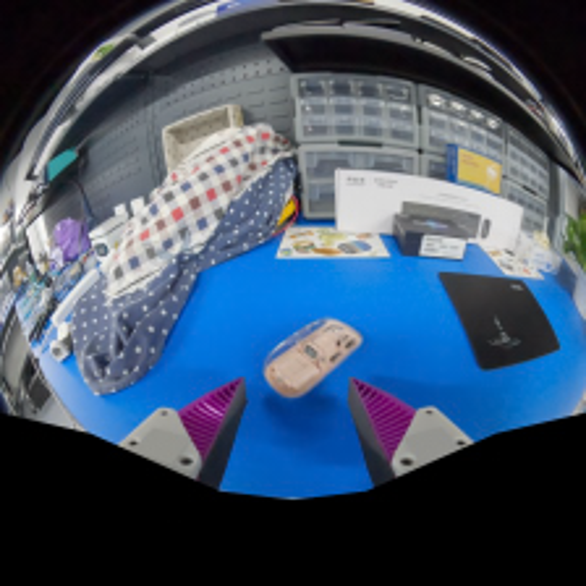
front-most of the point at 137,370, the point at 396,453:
point at 396,453
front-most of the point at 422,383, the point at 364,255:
point at 422,383
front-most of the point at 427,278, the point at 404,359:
point at 404,359
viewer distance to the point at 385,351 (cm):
24
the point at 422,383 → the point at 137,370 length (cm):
32
